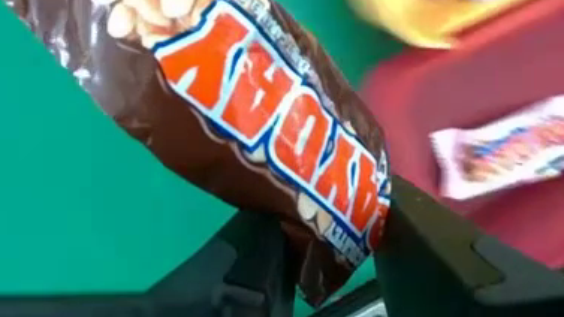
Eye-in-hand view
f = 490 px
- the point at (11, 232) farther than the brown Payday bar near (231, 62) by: 18 cm
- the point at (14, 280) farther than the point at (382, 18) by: 5 cm
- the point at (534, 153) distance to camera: 28 cm
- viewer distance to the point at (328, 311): 29 cm
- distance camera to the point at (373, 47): 27 cm
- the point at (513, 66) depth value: 29 cm
